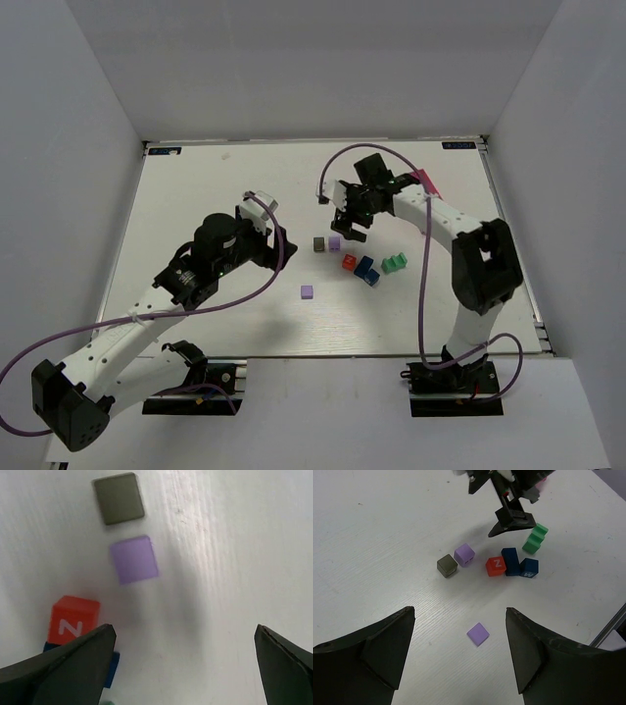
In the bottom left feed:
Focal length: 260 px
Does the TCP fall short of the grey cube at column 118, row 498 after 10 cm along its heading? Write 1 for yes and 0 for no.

0

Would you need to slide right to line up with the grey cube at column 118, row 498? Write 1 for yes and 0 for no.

0

